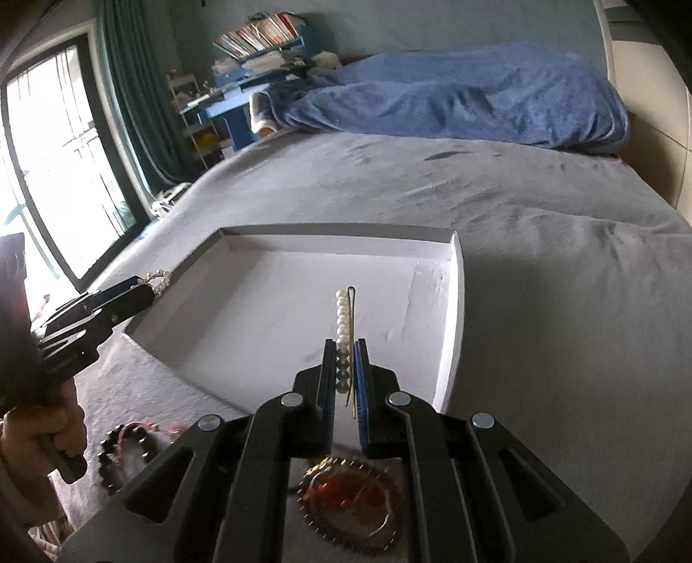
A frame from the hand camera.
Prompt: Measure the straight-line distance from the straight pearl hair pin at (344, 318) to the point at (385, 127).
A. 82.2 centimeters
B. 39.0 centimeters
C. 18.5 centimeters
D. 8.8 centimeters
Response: A.

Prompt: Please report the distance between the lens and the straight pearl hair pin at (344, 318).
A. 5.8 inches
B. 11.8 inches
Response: A.

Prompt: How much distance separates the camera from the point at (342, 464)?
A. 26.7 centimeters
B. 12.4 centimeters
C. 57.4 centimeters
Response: B.

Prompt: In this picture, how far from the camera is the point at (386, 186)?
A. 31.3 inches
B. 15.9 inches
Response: B.

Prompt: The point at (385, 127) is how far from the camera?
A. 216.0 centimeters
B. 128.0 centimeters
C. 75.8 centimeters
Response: C.

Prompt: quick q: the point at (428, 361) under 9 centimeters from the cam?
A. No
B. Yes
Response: A.

